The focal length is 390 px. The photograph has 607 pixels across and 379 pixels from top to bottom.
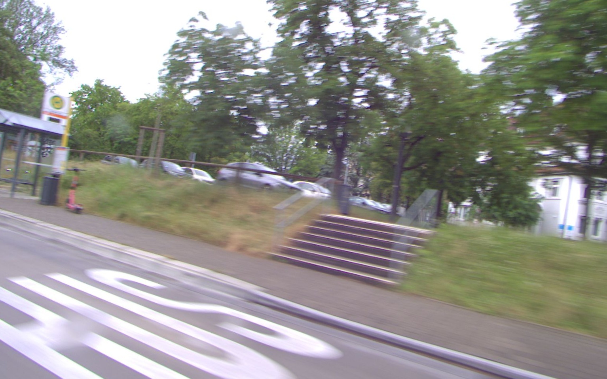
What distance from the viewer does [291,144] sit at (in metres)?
39.5

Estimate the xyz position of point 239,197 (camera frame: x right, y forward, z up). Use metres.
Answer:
(-1.80, 10.96, -0.22)

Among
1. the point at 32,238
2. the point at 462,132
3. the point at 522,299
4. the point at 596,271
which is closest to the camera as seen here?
the point at 522,299

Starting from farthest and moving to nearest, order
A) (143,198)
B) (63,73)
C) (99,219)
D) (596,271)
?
(63,73), (143,198), (99,219), (596,271)

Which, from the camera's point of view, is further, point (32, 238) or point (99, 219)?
point (99, 219)

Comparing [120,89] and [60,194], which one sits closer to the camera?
[60,194]

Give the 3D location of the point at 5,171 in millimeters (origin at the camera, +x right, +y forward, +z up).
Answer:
(-14092, 18749, 826)

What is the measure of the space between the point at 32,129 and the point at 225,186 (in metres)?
6.87

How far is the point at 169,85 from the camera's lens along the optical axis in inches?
576

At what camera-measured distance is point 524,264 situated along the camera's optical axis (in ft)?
24.1

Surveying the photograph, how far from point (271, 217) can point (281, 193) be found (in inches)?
71.8

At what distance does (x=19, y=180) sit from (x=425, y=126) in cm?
1672

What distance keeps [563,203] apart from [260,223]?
124ft

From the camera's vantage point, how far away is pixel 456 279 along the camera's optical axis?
6.98m

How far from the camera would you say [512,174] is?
21198 mm

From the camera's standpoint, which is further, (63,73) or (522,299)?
(63,73)

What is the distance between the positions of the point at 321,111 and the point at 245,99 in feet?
12.7

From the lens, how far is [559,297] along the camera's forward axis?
623 centimetres

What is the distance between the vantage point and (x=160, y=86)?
15.0 metres

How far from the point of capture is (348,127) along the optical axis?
13.3m

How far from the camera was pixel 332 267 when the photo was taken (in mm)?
7374

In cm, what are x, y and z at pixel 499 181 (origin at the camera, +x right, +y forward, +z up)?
(1093, 2166, 40)

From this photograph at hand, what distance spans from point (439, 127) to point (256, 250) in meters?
11.6
